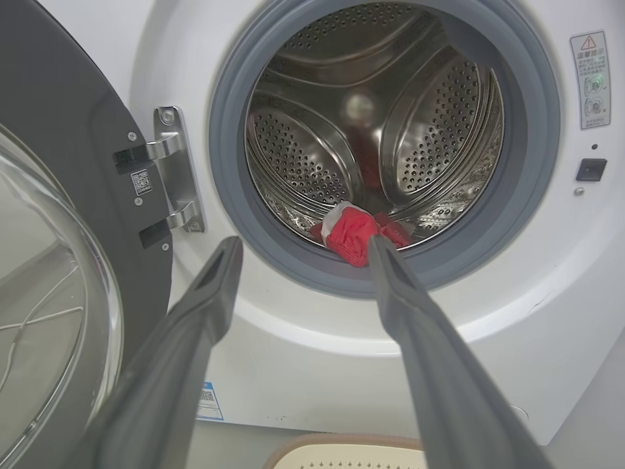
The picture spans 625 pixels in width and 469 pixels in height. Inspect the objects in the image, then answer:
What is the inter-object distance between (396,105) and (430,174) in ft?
0.569

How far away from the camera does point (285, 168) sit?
74.2cm

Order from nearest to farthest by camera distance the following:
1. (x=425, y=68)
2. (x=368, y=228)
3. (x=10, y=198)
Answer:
(x=10, y=198)
(x=368, y=228)
(x=425, y=68)

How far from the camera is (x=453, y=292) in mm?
391

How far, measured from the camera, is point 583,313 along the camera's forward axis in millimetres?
362

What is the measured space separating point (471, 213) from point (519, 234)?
0.063 metres

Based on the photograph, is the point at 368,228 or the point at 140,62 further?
the point at 368,228

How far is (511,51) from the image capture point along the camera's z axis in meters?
0.254

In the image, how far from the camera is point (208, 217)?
0.375 meters

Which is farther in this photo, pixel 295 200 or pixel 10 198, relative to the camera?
pixel 295 200

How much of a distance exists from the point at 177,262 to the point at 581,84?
45.0 centimetres

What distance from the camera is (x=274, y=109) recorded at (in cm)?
67.5

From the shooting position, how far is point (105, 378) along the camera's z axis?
22.9 cm

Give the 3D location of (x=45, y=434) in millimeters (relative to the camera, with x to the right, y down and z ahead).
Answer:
(-201, 151, 234)

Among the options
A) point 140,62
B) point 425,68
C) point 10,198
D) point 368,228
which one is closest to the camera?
point 10,198

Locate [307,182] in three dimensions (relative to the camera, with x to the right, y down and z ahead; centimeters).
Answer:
(-1.2, -12.3, 75.2)

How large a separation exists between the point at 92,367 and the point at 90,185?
5.51 inches

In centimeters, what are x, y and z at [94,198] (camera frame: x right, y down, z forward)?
(-17.4, -2.9, 25.2)

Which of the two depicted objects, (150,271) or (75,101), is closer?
(75,101)

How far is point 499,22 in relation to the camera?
24.3 cm

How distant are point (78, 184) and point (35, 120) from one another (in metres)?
0.053

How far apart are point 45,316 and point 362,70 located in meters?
0.607

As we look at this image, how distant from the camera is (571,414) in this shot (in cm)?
57.0
